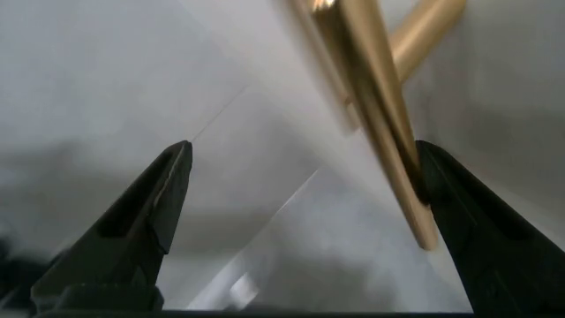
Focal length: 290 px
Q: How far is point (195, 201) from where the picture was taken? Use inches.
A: 26.9 inches.
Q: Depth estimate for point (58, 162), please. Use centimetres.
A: Maybe 48.5 centimetres.
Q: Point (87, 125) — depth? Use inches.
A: The camera is 18.7 inches from point (87, 125).
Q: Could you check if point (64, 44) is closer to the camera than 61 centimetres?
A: Yep.
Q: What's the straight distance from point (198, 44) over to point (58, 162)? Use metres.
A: The distance is about 0.308 metres.
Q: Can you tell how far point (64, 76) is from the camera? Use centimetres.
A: That's 42.3 centimetres.
